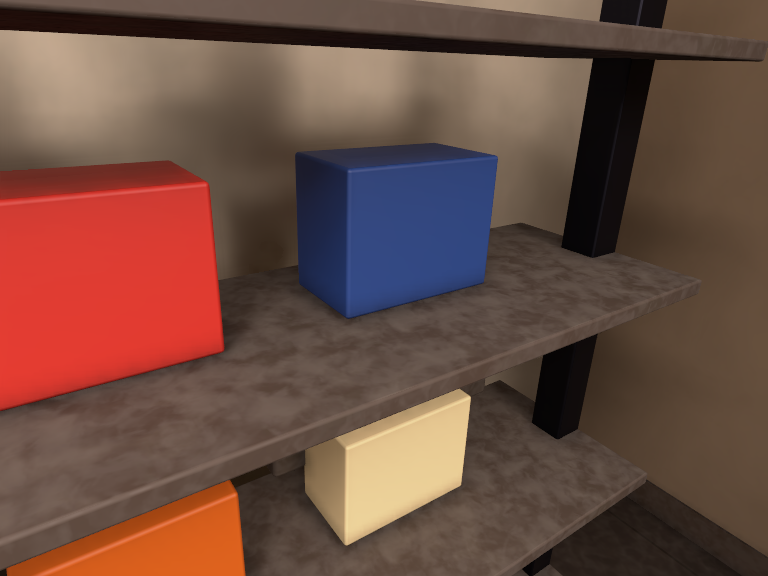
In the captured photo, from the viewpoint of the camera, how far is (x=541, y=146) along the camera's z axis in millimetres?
1883

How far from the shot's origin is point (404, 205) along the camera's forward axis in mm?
774

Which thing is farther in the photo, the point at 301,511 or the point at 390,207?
the point at 301,511

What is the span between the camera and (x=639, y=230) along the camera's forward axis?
2035 millimetres

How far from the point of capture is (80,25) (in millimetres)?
464

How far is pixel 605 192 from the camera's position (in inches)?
40.71

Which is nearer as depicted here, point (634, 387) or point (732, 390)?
point (732, 390)

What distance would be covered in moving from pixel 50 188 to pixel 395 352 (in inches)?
16.90

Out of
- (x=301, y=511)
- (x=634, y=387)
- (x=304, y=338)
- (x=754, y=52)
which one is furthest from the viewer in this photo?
(x=634, y=387)

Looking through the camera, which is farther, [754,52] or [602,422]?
[602,422]

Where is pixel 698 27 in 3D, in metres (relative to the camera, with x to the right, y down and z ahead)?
(1.013, -0.839, 1.736)

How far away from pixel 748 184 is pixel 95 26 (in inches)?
73.79

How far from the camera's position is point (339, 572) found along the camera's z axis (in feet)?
2.994

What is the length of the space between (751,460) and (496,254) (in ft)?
4.799

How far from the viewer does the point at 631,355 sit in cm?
216.7

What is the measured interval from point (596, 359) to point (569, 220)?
1.383 meters

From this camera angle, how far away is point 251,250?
138.2cm

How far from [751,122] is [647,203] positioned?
1.357 ft

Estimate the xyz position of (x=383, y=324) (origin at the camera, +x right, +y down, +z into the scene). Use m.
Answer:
(-0.001, 0.053, 0.779)

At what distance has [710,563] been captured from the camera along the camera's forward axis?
2.005m

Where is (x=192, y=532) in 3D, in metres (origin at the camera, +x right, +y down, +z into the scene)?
(-0.268, 0.342, 0.753)

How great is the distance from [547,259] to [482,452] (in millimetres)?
460

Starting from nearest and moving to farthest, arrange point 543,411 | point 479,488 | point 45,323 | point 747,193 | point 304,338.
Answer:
1. point 45,323
2. point 304,338
3. point 479,488
4. point 543,411
5. point 747,193
